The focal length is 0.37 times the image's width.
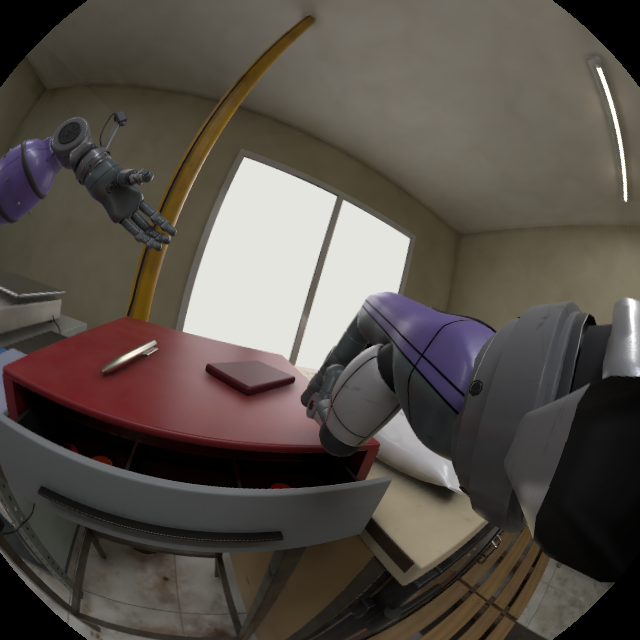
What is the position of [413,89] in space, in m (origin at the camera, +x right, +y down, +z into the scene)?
(0.575, -1.418, 0.891)

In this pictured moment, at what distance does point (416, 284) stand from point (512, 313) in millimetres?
1058

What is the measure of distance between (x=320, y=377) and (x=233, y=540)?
134 millimetres

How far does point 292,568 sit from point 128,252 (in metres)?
1.83

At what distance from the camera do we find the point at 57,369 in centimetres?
11.0

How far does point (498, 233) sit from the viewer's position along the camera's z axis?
2.03 metres

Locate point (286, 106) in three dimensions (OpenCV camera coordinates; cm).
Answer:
(-26.1, -166.1, 131.6)

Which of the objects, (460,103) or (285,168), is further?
(285,168)

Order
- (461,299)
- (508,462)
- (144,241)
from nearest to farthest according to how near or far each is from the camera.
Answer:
(508,462)
(144,241)
(461,299)

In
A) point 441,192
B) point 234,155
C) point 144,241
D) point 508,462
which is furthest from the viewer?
point 441,192

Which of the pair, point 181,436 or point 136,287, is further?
point 136,287

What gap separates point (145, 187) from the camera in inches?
46.91

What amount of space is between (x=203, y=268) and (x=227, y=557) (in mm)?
1709

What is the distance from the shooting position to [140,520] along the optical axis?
0.267 feet

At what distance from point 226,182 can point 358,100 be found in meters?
1.11

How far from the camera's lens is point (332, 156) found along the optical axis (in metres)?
1.75

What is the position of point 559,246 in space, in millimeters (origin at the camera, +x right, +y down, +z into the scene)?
(2261, -694, 1353)

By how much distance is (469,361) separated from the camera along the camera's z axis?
0.06m

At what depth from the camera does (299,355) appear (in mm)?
1846

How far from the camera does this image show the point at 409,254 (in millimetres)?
2162

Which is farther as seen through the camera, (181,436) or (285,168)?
(285,168)

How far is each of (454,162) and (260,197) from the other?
1577 millimetres

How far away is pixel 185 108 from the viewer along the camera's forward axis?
115.7cm
